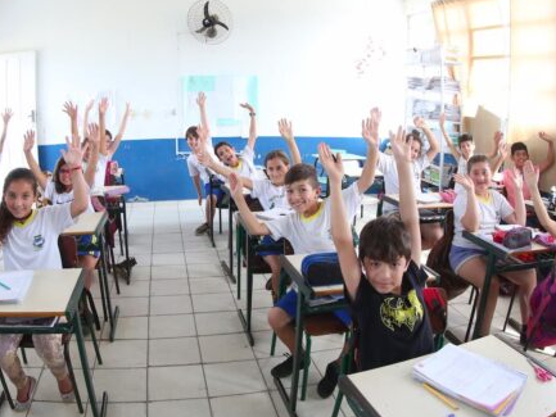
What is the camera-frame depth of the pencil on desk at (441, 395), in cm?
137.4
